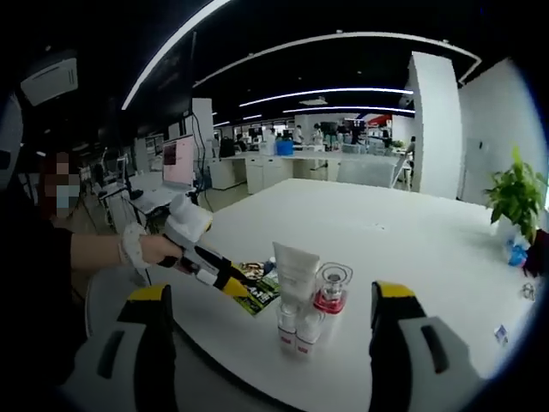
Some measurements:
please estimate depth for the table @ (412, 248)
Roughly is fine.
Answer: 0.4 m
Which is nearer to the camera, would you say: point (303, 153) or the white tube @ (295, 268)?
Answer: the white tube @ (295, 268)
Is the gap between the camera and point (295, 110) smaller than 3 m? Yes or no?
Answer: no
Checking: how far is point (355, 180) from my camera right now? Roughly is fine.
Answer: 1.2 m
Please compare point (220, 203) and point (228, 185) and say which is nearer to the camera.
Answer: point (220, 203)
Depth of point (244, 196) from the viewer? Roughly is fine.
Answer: 3.3 m
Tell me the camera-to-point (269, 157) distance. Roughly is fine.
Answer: 2.9 m
